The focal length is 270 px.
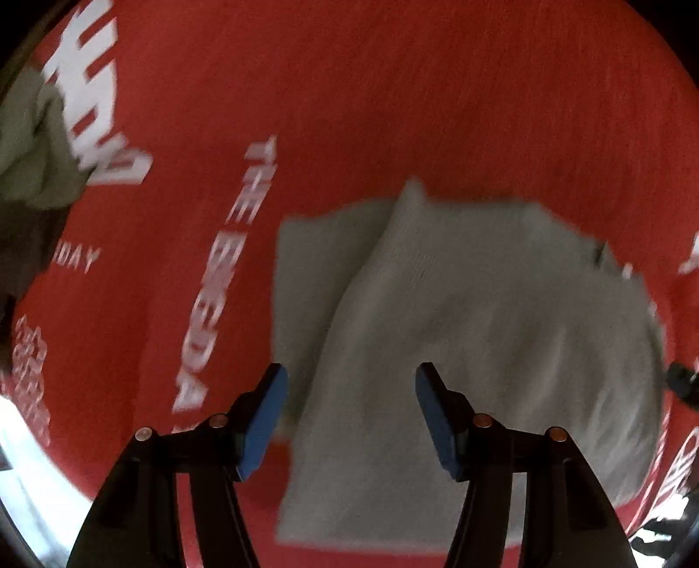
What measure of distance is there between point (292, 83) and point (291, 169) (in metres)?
0.090

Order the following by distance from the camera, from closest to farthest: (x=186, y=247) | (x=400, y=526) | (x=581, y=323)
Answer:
(x=400, y=526)
(x=581, y=323)
(x=186, y=247)

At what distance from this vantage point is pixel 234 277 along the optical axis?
0.206 m

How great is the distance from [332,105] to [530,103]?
0.233 meters

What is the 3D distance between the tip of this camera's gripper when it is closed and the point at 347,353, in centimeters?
2.8

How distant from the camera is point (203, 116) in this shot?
0.665 ft

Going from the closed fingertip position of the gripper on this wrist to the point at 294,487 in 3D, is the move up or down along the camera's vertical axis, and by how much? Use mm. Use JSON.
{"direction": "down", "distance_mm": 91}

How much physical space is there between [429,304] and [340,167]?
133 mm

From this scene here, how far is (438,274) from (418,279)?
0.016 metres

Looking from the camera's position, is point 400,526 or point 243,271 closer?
point 400,526

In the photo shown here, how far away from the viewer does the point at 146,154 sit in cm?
23.0

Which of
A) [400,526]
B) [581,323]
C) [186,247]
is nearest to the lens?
[400,526]

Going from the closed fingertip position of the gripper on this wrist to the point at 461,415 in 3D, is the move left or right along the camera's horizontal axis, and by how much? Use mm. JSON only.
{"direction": "right", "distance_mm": 38}

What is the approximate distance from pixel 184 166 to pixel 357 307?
252 mm

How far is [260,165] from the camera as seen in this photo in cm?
22.3

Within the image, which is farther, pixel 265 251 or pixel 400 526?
pixel 265 251

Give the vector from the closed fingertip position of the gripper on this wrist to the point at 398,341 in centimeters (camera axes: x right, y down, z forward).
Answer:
(3.0, -0.7, 3.3)

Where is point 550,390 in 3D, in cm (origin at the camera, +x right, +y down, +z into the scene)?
(15.0, 7.0, 15.2)

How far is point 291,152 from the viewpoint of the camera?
0.209 metres

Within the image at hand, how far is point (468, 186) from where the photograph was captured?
0.190 m

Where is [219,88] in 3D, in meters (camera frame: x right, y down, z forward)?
(-0.135, -0.217, 0.194)

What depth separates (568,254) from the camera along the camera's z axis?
0.191 metres

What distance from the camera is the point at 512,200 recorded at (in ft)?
0.614

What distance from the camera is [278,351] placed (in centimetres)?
16.6

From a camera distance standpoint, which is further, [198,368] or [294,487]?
[198,368]

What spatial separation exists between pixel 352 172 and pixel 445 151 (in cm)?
8.0

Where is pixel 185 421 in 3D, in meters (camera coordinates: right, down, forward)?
(-0.134, 0.102, 0.174)
